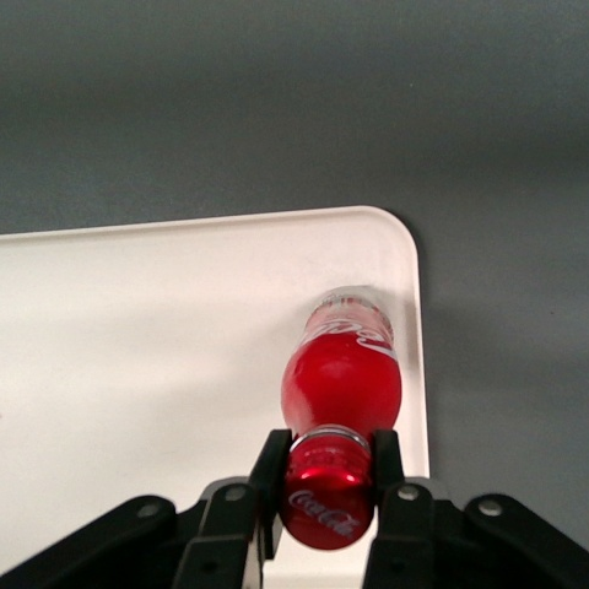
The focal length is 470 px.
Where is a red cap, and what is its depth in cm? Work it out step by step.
Pixel: (328, 493)
Edges: (285, 481), (372, 493)
Size in the image = sqrt((372 - 285)^2 + (493 - 481)^2) = 88 px
Actual size ≈ 2.2 cm
Distance = focal length * actual size / size in the image = 470 * 2.2 / 88 = 11.8 cm
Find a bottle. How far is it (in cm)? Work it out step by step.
Pixel: (341, 377)
Edges: (285, 418), (395, 418)
Size in the image = 395 - 285 = 110 px
Actual size ≈ 3.9 cm
Distance = focal length * actual size / size in the image = 470 * 3.9 / 110 = 16.7 cm
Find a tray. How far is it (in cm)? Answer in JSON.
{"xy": [125, 350], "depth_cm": 31.9}
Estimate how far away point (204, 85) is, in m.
0.294
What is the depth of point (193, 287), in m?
0.310
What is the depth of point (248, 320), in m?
0.311
